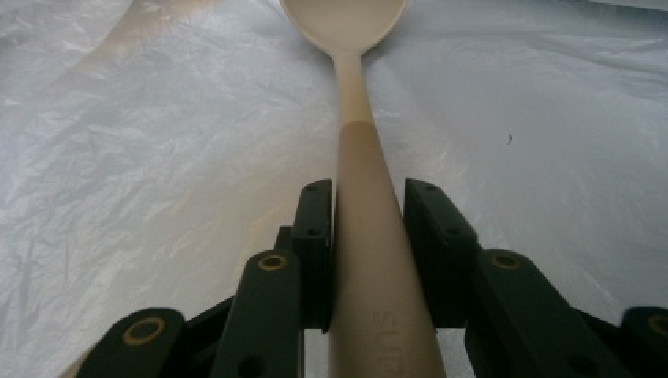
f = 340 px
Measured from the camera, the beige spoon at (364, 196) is 0.104 m away.
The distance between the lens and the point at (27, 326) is 0.138 m.
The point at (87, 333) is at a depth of 0.134 m.
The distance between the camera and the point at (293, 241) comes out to 0.077 m.
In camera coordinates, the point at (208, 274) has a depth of 0.145 m.
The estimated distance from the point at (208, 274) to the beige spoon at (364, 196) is 0.082 m.
